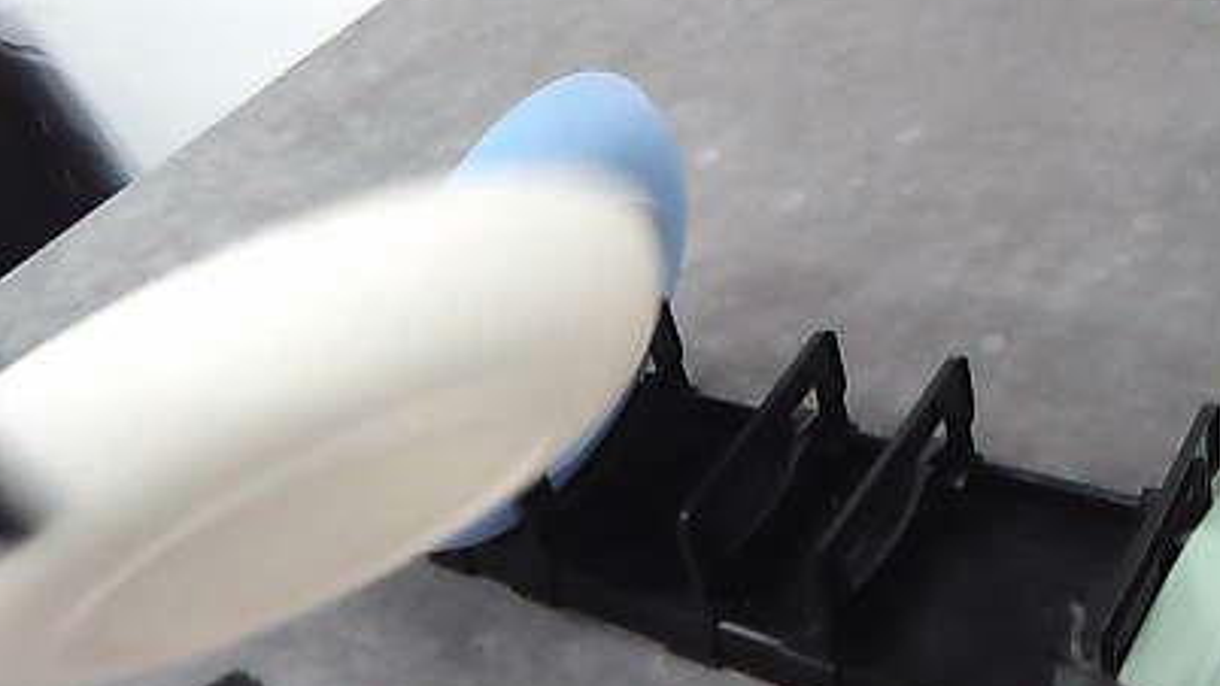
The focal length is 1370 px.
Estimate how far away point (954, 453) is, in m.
0.510
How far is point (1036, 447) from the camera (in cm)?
54.3
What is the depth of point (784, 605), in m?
0.504
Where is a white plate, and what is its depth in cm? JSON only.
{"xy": [286, 417], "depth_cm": 30.1}
